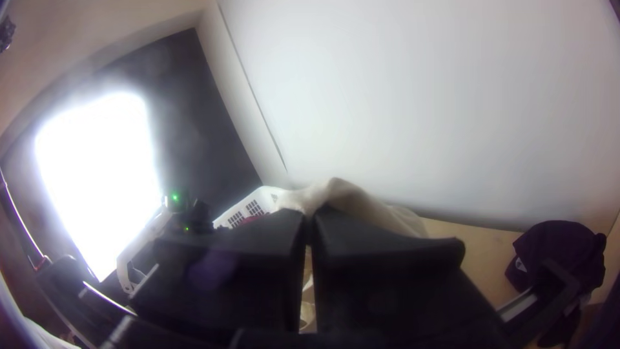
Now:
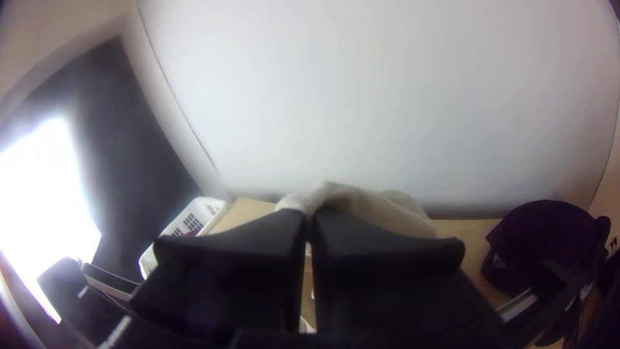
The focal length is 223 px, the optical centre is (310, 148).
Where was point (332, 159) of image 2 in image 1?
[397, 164]
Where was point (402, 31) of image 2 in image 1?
[466, 65]
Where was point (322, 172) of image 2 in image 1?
[387, 174]
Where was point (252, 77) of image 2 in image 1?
[336, 85]
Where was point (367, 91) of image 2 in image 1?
[435, 111]
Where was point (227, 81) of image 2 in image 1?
[311, 85]
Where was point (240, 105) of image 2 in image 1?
[321, 107]
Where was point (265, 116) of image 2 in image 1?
[344, 120]
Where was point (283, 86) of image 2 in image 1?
[365, 97]
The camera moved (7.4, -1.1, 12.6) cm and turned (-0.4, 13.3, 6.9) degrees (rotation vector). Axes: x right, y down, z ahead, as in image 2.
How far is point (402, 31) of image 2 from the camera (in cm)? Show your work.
Match in image 1: (466, 65)
Lens distortion: too large to triangulate
Depth ≈ 41.2 cm
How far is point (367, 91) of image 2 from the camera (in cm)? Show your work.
Match in image 1: (435, 111)
Lens distortion: too large to triangulate
Depth ≈ 54.4 cm
